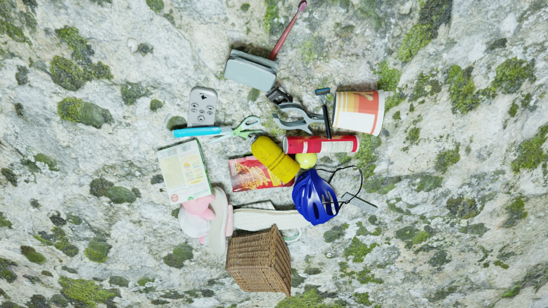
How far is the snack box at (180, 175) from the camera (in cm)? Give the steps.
Edges: (176, 145), (192, 199)
Real size parallel to the image plane ≈ 17.0 cm
Apparent size = sqrt((192 - 176)^2 + (199 - 145)^2) = 56 px
Focal length ≈ 390 px
Distance = focal length * real size / apparent size = 390 * 17.0 / 56 = 118.4 cm
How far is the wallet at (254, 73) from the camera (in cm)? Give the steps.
Edges: (226, 62), (275, 79)
Real size parallel to the image plane ≈ 13.4 cm
Apparent size = sqrt((275 - 226)^2 + (79 - 62)^2) = 52 px
Distance = focal length * real size / apparent size = 390 * 13.4 / 52 = 100.5 cm
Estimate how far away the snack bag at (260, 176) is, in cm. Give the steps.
Edges: (231, 184), (294, 178)
Real size parallel to the image plane ≈ 19.7 cm
Apparent size = sqrt((294 - 231)^2 + (184 - 178)^2) = 63 px
Distance = focal length * real size / apparent size = 390 * 19.7 / 63 = 122.0 cm
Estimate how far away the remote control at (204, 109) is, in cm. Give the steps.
Edges: (202, 86), (202, 126)
Real size parallel to the image plane ≈ 11.3 cm
Apparent size = 126 - 86 = 40 px
Distance = focal length * real size / apparent size = 390 * 11.3 / 40 = 110.2 cm
